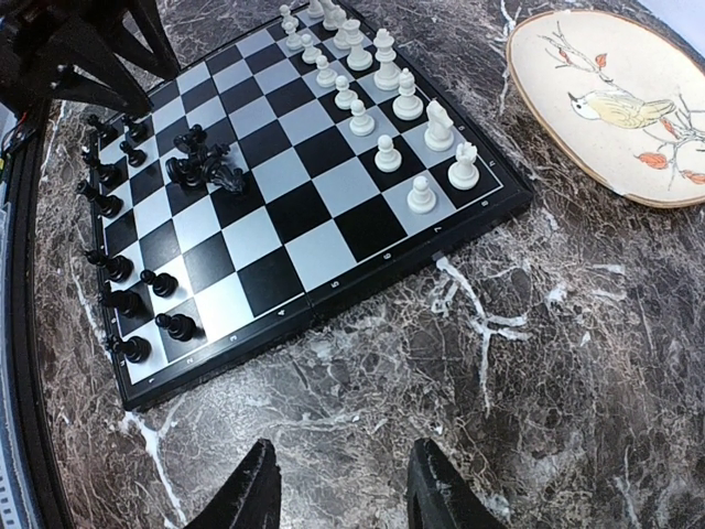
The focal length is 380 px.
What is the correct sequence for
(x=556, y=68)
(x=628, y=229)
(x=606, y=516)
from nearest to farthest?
1. (x=606, y=516)
2. (x=628, y=229)
3. (x=556, y=68)

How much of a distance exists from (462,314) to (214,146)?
7.59 inches

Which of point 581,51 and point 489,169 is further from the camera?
point 581,51

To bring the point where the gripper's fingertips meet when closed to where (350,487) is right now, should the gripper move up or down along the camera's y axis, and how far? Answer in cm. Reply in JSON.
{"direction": "down", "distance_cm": 6.7}

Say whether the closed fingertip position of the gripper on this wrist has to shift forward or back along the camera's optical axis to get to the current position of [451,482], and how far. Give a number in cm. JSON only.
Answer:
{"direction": "back", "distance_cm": 2.4}

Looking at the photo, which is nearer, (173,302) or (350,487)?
(350,487)

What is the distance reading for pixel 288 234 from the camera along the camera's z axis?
0.717 feet

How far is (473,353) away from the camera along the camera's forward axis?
191 millimetres

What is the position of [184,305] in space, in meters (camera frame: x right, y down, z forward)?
(-0.096, 0.025, 0.217)

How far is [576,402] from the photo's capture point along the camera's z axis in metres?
0.17

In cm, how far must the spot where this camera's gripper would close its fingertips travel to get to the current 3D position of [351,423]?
10.3

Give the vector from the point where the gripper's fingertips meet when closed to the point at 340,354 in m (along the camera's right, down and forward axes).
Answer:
(-0.001, -0.003, 0.111)

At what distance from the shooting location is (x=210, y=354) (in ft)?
0.67

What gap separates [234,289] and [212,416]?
79 millimetres

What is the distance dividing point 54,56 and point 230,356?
7.67 inches

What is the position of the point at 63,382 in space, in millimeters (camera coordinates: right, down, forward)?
(-225, 94, 237)

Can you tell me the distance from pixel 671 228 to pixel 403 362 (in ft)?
0.66

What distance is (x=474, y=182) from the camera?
0.661ft

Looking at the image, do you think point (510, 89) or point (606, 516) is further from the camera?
point (510, 89)

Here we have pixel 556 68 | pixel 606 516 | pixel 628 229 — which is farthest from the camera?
pixel 556 68

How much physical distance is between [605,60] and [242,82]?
302 mm

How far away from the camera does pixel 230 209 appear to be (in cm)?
23.3

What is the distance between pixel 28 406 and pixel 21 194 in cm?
25.7

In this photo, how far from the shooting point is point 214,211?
236 mm

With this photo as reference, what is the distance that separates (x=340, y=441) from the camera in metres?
0.19

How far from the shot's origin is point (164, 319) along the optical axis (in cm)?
19.7

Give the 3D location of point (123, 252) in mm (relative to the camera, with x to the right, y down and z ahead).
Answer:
(-158, -9, 242)
